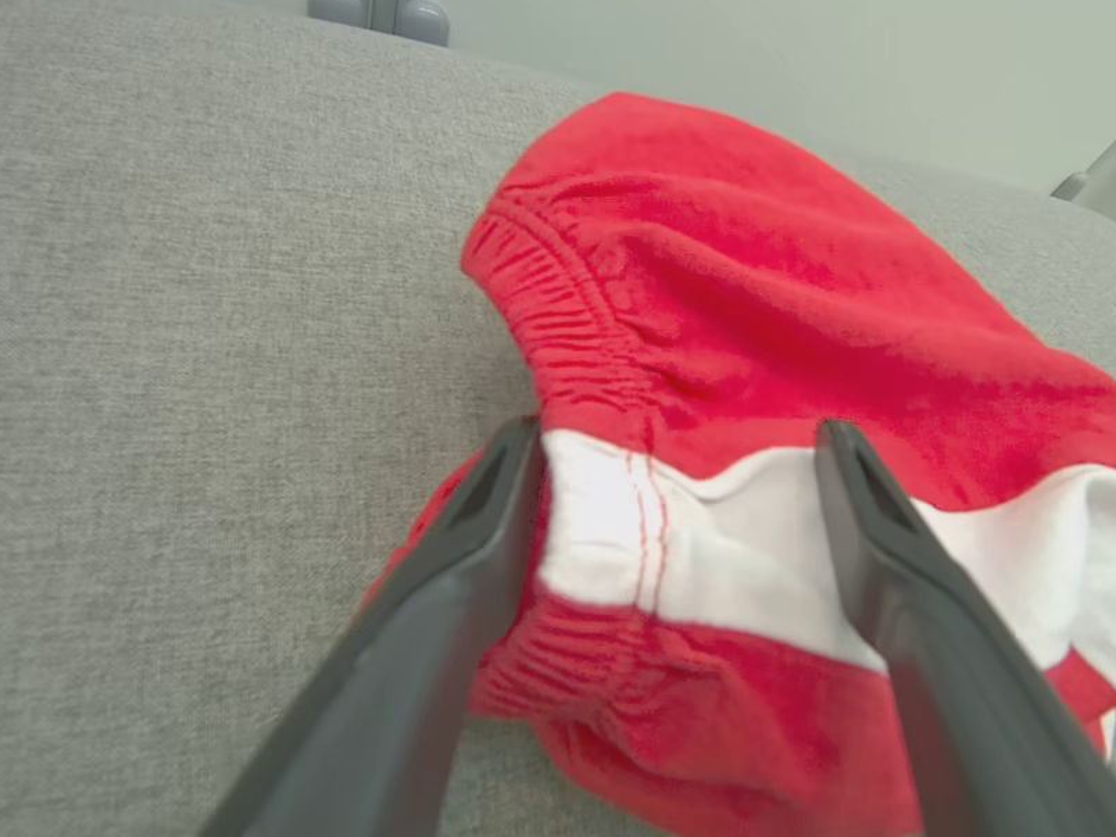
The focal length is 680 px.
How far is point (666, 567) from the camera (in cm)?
9.4
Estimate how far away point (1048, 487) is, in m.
0.130
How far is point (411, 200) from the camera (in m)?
0.208
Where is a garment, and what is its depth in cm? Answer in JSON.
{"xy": [732, 306], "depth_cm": 12.0}
